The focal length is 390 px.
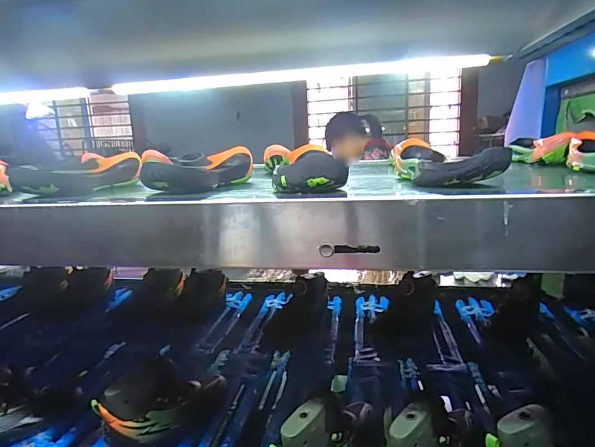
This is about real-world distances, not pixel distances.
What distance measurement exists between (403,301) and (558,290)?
0.452 m

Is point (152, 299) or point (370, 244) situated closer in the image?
point (370, 244)

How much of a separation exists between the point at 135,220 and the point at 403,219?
30.9 centimetres

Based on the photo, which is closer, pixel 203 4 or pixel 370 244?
pixel 370 244

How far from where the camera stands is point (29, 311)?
122.7 centimetres

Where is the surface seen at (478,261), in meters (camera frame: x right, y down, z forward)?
(0.187, 0.039, 0.400)

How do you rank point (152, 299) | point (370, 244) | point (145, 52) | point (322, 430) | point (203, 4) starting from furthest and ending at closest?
1. point (152, 299)
2. point (145, 52)
3. point (203, 4)
4. point (322, 430)
5. point (370, 244)

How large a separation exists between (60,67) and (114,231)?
1010 mm

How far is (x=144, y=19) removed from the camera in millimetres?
901

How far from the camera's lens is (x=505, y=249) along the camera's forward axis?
39.1cm

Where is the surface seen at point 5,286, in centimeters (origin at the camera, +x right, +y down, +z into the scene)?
(-108.1, 23.3, 142.3)

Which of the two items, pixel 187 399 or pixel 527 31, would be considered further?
pixel 527 31

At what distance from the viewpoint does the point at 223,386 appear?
75.4 centimetres

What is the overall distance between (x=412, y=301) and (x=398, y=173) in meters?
0.525

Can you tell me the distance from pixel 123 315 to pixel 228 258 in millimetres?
901

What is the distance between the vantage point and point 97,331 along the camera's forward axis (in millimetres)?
1098

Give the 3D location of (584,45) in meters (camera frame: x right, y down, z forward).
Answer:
(0.701, -0.434, 0.947)

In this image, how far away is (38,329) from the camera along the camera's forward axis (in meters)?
1.150

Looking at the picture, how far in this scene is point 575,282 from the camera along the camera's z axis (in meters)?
1.054

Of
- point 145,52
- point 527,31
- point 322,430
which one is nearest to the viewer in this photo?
point 322,430

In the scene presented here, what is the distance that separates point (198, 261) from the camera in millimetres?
455

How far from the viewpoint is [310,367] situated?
1.284 metres

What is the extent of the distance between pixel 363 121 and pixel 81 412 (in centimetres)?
187.0
